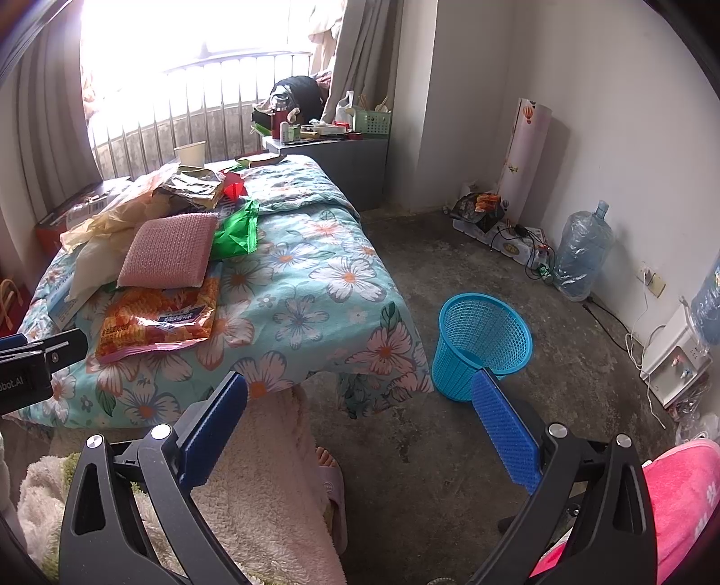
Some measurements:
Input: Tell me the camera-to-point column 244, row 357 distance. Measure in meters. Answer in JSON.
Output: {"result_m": 0.22}
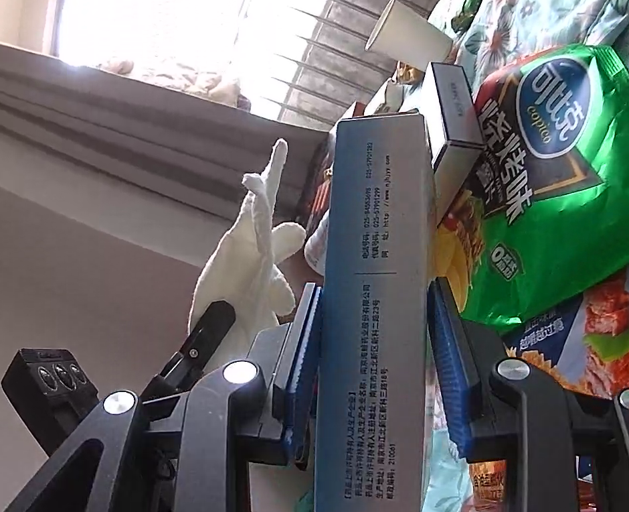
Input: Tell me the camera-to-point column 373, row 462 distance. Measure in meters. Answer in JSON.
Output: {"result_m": 0.11}
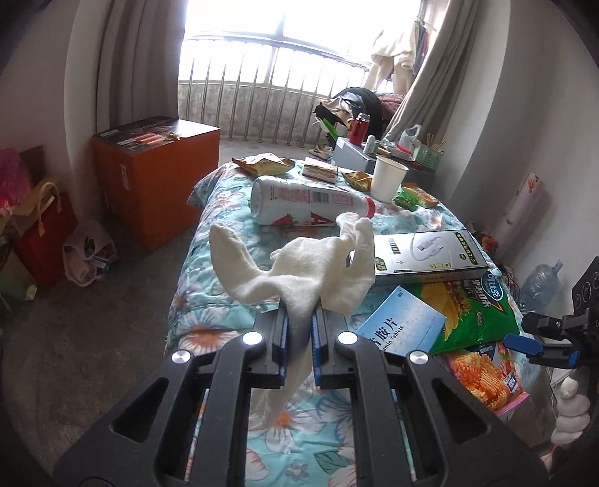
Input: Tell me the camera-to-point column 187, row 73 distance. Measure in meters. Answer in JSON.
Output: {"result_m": 1.52}
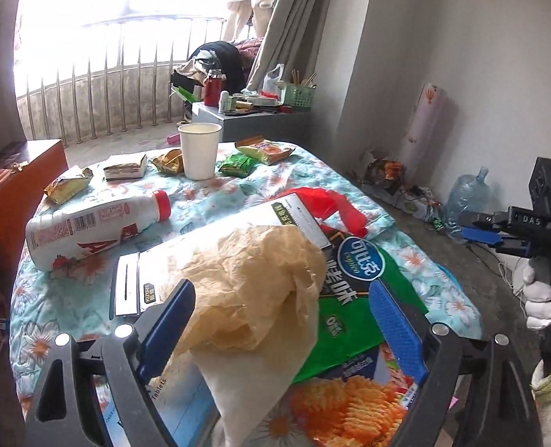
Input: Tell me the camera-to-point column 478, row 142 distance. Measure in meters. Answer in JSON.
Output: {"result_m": 1.10}
